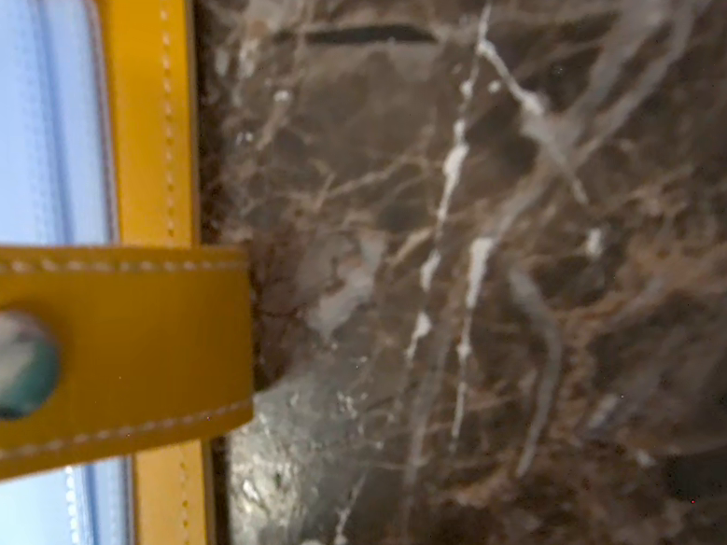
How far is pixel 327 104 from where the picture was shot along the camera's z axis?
89 mm

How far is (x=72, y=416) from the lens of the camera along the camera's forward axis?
58 mm

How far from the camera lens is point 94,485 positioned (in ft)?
0.291

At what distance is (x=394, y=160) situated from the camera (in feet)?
0.288

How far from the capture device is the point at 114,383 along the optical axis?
6.2 centimetres

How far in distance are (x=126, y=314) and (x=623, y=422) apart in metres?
0.063

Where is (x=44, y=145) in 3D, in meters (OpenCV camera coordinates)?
(-0.046, -0.017, 0.085)

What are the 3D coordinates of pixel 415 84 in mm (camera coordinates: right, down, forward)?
(6, -22, 87)

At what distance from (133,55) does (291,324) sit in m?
0.042

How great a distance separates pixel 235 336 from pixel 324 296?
0.016 meters

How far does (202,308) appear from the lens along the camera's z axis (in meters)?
0.074

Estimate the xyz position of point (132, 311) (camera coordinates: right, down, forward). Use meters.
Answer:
(-0.025, 0.004, 0.065)

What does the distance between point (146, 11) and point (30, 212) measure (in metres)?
0.031

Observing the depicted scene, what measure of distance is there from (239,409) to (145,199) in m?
0.031

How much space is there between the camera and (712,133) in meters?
0.082

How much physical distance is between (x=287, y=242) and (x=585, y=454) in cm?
4.7

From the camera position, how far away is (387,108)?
0.088 meters

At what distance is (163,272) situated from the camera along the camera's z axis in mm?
69
